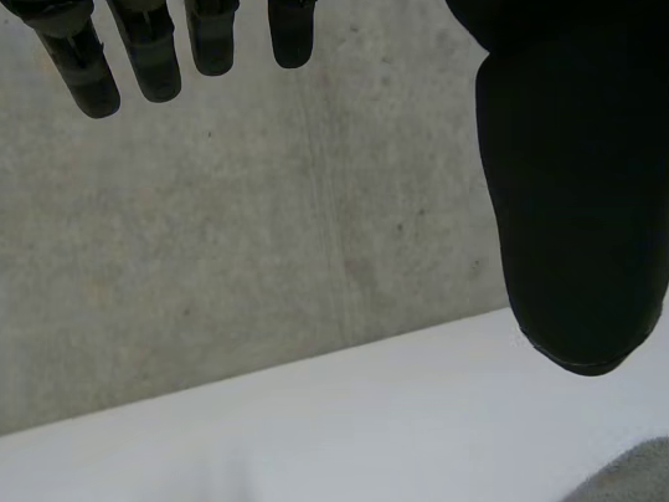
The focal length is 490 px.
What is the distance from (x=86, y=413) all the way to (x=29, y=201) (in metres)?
0.269

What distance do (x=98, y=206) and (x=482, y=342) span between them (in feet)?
1.679

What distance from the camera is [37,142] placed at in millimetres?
551

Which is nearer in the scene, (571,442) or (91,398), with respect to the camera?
(571,442)

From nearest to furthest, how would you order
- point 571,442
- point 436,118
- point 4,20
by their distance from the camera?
point 571,442 → point 4,20 → point 436,118

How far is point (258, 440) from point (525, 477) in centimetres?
25.8

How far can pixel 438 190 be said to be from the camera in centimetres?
70.3

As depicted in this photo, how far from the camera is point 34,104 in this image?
546 millimetres

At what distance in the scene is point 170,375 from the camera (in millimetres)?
620

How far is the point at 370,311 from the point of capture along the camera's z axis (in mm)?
691

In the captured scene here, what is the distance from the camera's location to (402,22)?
663mm

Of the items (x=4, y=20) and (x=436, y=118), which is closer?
(x=4, y=20)

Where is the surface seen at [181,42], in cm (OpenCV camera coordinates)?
(-18.6, -25.4, 58.4)

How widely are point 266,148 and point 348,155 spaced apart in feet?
0.365

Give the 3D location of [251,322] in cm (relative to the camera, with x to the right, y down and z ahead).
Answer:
(-11.1, 9.5, 64.4)

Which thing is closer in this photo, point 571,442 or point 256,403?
point 571,442

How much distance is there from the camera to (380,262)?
0.688 meters

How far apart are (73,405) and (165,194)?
0.288 metres

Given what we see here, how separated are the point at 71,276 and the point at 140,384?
0.161 m

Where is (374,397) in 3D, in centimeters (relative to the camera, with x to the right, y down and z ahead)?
(4.4, 16.5, 55.4)

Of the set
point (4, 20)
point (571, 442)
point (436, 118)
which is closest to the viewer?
point (571, 442)

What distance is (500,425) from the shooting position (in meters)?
0.466

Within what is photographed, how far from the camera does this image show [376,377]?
23.45 inches
